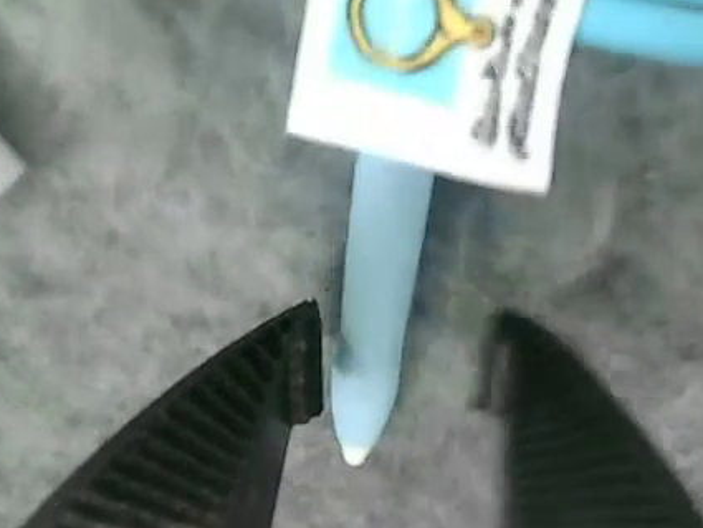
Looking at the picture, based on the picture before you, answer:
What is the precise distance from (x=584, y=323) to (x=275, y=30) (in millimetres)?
67

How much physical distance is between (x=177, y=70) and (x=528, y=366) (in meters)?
0.066

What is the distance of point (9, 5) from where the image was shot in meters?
0.103

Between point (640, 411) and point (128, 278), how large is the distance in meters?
0.090

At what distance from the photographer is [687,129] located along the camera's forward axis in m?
0.103

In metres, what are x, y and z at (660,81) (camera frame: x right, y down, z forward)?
(0.043, -0.025, 0.100)

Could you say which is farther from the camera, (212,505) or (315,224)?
(315,224)

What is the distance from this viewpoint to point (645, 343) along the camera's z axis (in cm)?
12.2

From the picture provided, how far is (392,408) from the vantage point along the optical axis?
13.4 centimetres

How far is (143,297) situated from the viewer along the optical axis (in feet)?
0.412

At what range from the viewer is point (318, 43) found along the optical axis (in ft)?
0.273

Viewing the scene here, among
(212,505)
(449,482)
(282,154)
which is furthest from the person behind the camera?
(449,482)

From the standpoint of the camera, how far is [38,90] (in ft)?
0.356

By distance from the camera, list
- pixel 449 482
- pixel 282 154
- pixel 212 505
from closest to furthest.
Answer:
pixel 212 505 → pixel 282 154 → pixel 449 482

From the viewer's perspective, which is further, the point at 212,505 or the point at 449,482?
the point at 449,482

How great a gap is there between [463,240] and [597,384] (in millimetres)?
29

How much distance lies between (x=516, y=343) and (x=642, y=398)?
3.1 cm

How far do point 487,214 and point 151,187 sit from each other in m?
0.051

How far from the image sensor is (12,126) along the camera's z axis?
0.112 meters

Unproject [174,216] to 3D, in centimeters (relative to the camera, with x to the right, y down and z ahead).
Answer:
(-2.7, -0.8, 11.7)

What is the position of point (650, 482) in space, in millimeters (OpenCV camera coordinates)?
(36, 26, 90)

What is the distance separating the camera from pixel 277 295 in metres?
0.123

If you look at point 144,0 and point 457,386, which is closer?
point 144,0
